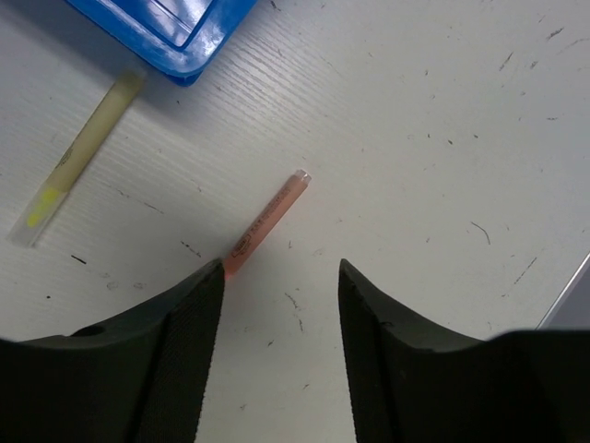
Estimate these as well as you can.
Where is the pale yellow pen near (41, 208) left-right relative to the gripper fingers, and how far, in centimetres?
Left: 13.4 centimetres
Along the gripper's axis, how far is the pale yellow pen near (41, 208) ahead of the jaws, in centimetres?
About 5.1 centimetres
